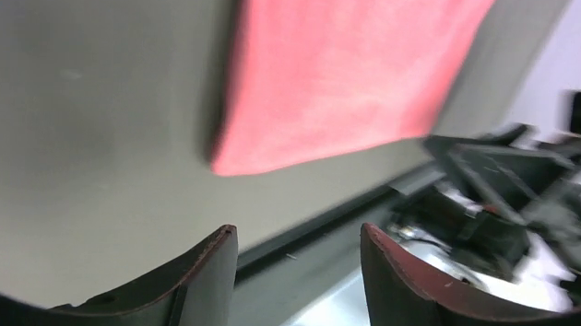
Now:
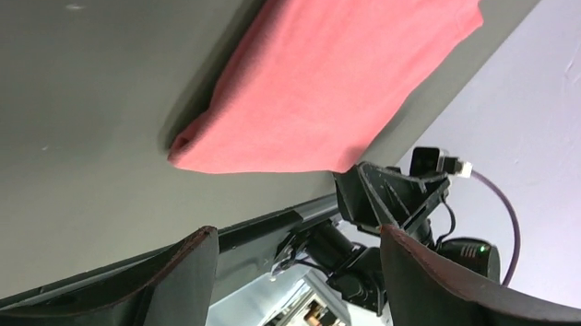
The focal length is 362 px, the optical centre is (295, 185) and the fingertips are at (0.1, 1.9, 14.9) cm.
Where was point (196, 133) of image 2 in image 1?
[220, 141]
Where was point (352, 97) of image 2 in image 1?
[387, 58]
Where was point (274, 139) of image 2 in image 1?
[310, 125]
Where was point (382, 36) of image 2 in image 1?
out of view
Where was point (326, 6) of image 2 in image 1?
out of view
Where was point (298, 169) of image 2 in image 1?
[357, 148]
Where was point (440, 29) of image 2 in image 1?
out of view
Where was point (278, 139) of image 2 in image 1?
[314, 124]
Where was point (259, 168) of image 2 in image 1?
[308, 157]
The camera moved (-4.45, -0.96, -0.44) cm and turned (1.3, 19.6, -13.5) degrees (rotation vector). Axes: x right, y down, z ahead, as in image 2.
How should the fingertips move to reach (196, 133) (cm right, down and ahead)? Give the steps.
Match in image 1: (220, 141)
Lens distortion: small
Without the rotation = (220, 141) rotated by (-1.3, -19.6, 13.5) degrees = (91, 109)
Disparity in x = 91 - 196 = -105 px
Pixels from centre = 91 - 295 = -204 px
Depth = (focal length * move right - pixels from centre * move ahead) / disparity = (362 * (-4.45) - (-204) * (-0.44)) / (-105) = (-1610.9 - 89.76) / (-105) = -1700.66 / (-105) = 16.2 cm
Right of the camera = (x - centre x) * depth / focal length = (196 - 295) * 16.2 / 362 = -4.4 cm
Down from the camera = (y - centre y) * depth / focal length = (133 - 185) * 16.2 / 362 = -2.3 cm
From the fingertips = (right, down, depth) - fingertips = (-4.4, -2.3, 16.2) - (0.1, 1.9, 14.9) = (-4.5, -4.2, 1.3) cm
Between the fingers? no
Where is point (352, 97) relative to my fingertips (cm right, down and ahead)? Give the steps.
Match in image 1: (387, 58)
Lens distortion: small
Without the rotation = (387, 58) rotated by (-1.3, -19.6, 13.5) degrees = (287, 81)
Disparity in x = 287 - 352 = -65 px
Pixels from centre = 287 - 295 = -8 px
Depth = (focal length * move right - pixels from centre * move ahead) / disparity = (362 * (-4.45) - (-8) * (-0.44)) / (-65) = (-1610.9 - 3.52) / (-65) = -1614.42 / (-65) = 24.8 cm
Right of the camera = (x - centre x) * depth / focal length = (352 - 295) * 24.8 / 362 = 3.9 cm
Down from the camera = (y - centre y) * depth / focal length = (97 - 185) * 24.8 / 362 = -6.0 cm
From the fingertips = (right, down, depth) - fingertips = (3.9, -6.0, 24.8) - (0.1, 1.9, 14.9) = (3.8, -7.9, 9.9) cm
Between the fingers? no
